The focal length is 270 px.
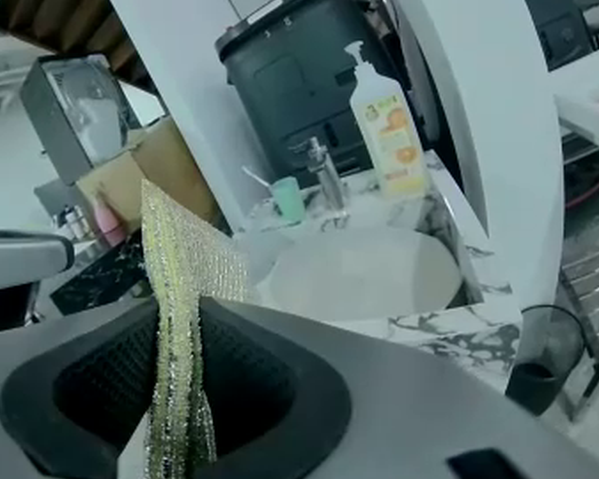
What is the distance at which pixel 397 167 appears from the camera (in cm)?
54.0

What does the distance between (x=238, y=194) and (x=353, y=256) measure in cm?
62.4

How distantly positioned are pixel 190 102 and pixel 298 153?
1.525ft

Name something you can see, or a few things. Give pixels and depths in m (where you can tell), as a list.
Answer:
- glittery mesh scrubber (176, 304)
- sink (360, 272): 0.607 m

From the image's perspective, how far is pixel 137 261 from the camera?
0.814 metres

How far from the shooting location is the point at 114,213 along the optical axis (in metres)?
1.001

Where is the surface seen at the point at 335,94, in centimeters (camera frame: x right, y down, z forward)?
(14.7, -46.3, 84.6)

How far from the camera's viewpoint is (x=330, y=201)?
639mm

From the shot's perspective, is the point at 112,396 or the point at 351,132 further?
the point at 351,132

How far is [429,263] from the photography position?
1.679ft

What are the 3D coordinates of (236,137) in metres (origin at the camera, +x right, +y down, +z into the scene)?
(-0.262, -0.450, 1.126)

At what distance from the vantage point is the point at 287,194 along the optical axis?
2.112 ft

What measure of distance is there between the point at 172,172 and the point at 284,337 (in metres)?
0.999

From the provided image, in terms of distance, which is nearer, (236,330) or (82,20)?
(236,330)

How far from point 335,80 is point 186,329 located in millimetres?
919

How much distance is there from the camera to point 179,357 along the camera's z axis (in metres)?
0.099

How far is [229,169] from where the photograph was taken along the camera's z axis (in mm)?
1047

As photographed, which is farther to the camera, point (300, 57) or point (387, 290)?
point (300, 57)
